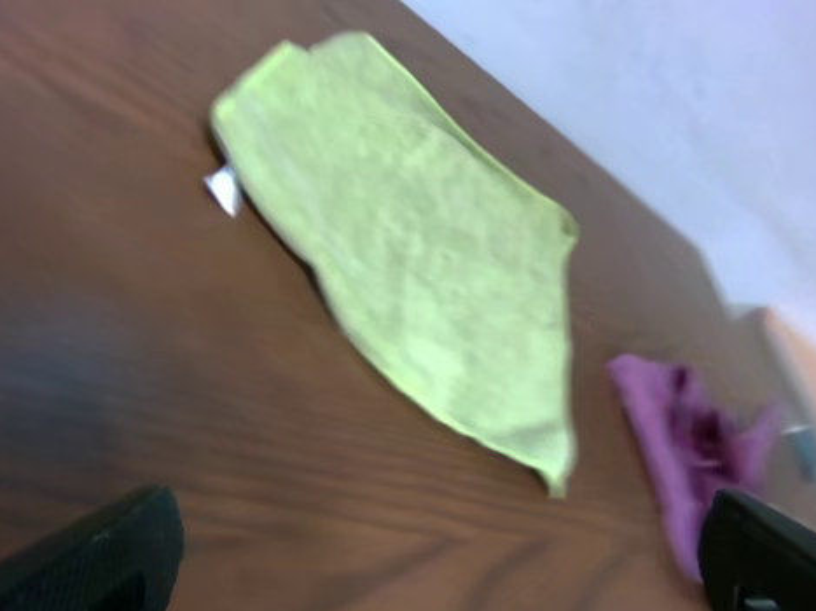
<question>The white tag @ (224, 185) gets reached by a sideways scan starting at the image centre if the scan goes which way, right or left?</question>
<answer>left</answer>
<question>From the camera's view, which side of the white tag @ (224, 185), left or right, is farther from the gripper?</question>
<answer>left</answer>
